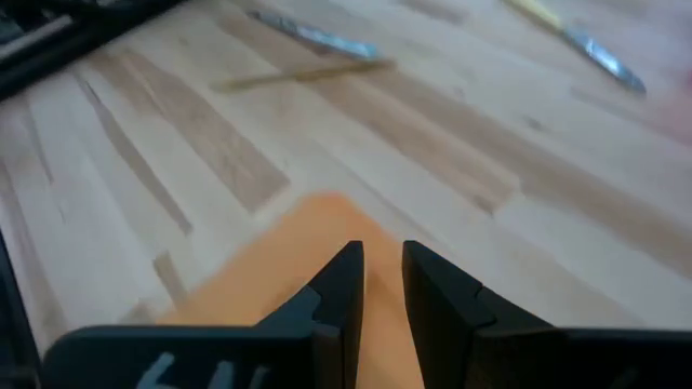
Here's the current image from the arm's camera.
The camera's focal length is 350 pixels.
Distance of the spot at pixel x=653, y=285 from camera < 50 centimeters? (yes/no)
Yes
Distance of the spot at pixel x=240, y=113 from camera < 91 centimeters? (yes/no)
Yes
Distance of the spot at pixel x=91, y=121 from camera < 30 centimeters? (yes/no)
No
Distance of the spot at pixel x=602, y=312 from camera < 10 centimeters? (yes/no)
No
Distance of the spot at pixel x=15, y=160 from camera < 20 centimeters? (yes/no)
No
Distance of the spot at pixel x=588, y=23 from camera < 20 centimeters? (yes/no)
No
